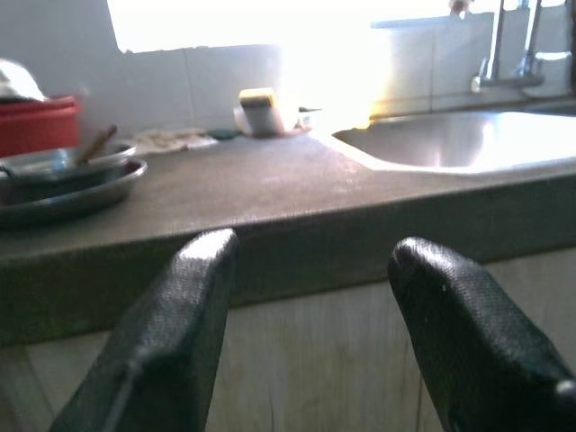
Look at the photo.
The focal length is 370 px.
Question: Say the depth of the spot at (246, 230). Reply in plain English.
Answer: The photo places the spot at (246, 230) at a depth of 285 millimetres.

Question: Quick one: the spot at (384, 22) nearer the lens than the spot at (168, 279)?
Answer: no

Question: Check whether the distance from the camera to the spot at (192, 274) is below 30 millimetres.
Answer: no

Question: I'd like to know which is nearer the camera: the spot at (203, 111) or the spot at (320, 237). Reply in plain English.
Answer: Of the spot at (203, 111) and the spot at (320, 237), the shallower in depth is the spot at (320, 237).

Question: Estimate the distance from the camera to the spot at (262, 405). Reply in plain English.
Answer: As far as I can tell, the spot at (262, 405) is 394 millimetres from the camera.

